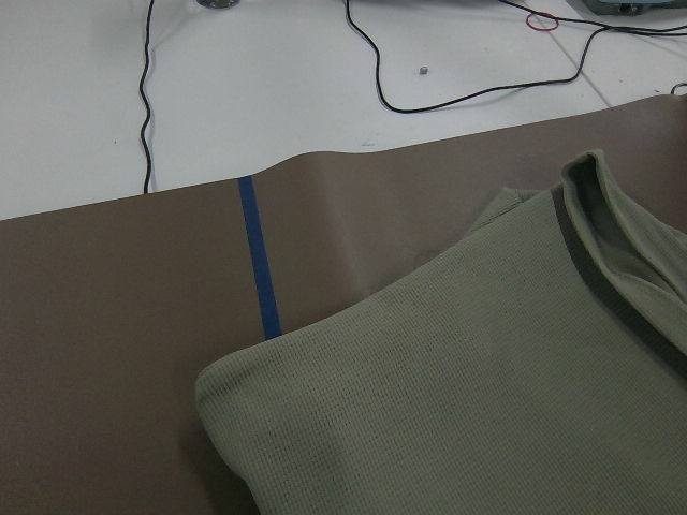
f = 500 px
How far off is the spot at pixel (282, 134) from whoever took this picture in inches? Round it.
21 inches.
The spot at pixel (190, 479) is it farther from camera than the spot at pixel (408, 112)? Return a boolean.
False
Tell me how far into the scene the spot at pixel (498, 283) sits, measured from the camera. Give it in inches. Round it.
12 inches.
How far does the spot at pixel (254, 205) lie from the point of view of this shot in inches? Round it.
14 inches.
